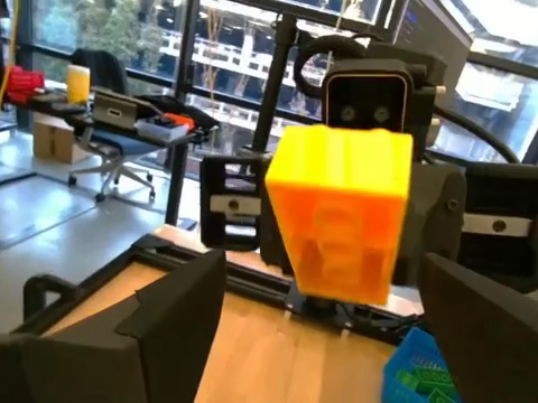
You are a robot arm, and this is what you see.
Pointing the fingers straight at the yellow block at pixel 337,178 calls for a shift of zero centimetres to the right and three centimetres up.
